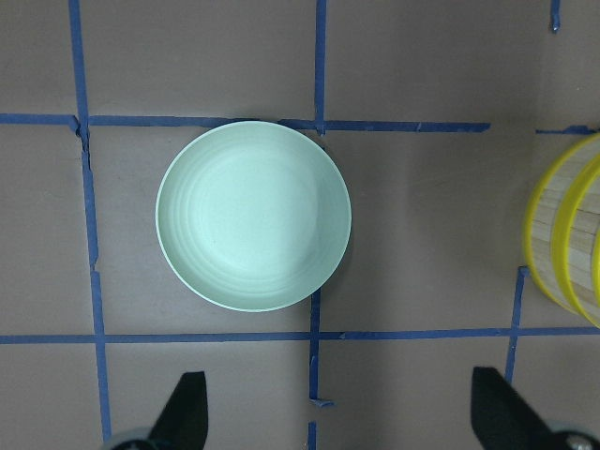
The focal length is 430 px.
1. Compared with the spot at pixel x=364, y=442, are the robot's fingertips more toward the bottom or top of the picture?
Top
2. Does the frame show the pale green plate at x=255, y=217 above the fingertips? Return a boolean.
True
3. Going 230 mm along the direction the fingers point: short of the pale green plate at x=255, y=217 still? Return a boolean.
True
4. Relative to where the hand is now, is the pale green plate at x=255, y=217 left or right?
Left
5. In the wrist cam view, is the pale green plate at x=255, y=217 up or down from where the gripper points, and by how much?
31 mm up
